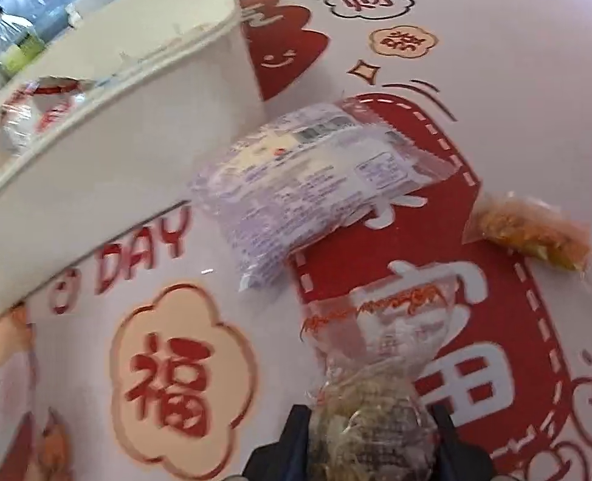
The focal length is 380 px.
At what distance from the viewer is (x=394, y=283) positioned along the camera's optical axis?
146mm

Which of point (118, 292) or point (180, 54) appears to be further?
point (118, 292)

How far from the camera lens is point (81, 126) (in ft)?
0.453

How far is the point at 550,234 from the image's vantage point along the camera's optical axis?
11.8 centimetres

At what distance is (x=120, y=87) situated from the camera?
0.428ft

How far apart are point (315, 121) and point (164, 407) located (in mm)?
143

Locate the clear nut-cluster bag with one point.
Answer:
(369,446)

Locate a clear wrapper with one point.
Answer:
[537, 230]

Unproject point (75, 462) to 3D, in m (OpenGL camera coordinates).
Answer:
(-0.124, -0.105, -0.145)

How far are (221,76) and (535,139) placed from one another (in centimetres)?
16.0

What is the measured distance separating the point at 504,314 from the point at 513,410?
0.038 m

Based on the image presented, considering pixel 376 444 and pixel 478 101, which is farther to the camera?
pixel 478 101

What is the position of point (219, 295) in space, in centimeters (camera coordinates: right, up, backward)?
(-3.6, -2.4, -16.7)

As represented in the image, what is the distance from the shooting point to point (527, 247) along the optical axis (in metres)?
0.124

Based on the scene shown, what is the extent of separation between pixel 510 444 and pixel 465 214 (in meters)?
0.100

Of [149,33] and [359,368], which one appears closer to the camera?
[359,368]

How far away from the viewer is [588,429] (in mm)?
92

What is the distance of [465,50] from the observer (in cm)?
22.5

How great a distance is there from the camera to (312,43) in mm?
269
